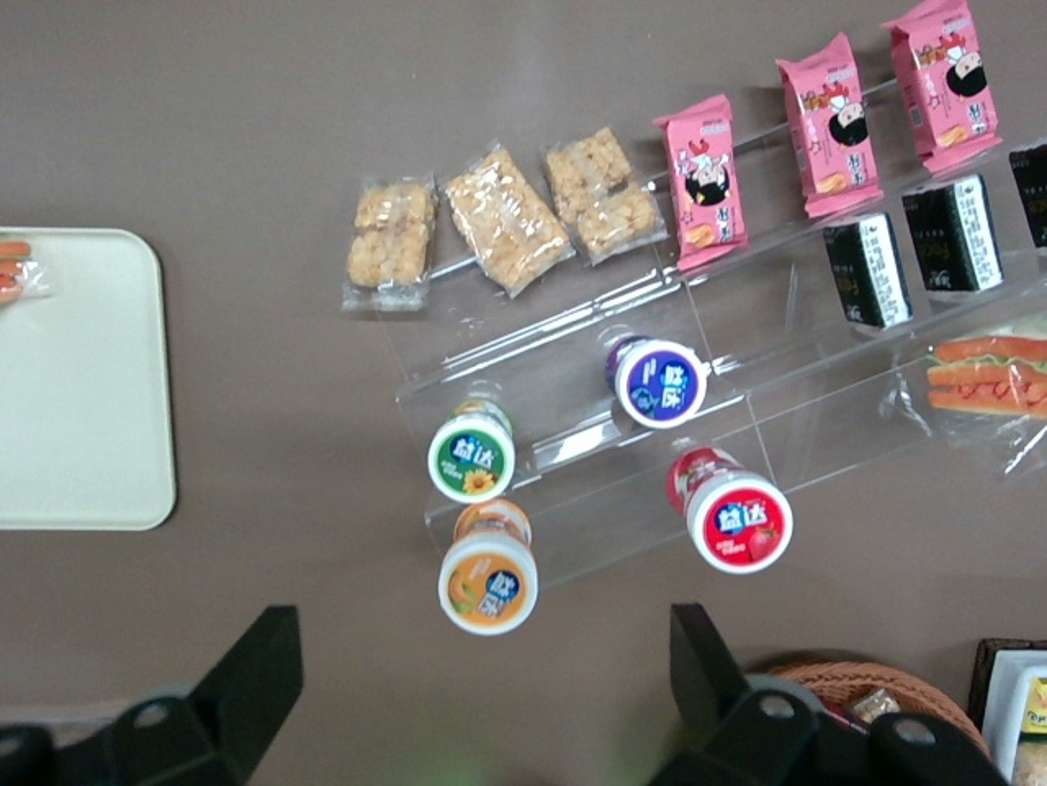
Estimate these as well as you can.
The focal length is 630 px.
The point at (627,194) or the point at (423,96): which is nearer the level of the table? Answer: The point at (423,96)
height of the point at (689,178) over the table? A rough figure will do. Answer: 67 mm
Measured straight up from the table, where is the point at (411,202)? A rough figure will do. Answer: 30 mm
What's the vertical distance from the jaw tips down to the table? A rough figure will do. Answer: 411 mm
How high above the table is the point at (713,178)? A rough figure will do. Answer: 67 mm
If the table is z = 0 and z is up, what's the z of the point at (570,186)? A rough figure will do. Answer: 36 mm
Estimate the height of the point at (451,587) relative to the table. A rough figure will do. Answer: 232 mm
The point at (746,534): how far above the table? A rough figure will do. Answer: 231 mm
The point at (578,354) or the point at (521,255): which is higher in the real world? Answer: The point at (521,255)
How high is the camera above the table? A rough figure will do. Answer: 557 mm
